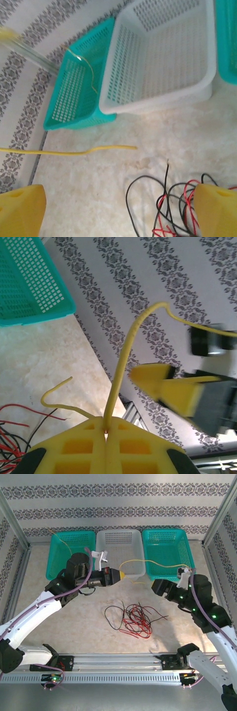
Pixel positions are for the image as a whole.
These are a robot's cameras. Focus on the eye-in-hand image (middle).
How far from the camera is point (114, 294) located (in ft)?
2.255

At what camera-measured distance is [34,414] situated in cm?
41.4

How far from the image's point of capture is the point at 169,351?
673 millimetres

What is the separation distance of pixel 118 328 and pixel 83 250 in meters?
0.304

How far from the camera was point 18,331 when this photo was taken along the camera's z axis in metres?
0.463

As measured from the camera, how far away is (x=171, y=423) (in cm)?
74.9

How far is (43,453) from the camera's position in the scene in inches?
2.33

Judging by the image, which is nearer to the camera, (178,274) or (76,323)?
(178,274)

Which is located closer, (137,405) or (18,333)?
(18,333)

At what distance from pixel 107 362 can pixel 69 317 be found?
233mm

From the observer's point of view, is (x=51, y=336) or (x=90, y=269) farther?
(x=90, y=269)

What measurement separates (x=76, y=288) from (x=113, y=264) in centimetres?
17.1

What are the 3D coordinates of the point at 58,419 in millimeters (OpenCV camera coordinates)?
(-146, 156, 462)

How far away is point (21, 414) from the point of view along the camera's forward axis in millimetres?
389

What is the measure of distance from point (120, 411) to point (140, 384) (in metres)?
0.452

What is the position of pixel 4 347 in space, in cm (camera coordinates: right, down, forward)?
(-25.5, -1.7, 41.5)

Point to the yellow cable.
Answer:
(122, 365)

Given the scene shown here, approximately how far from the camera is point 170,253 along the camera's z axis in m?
0.587
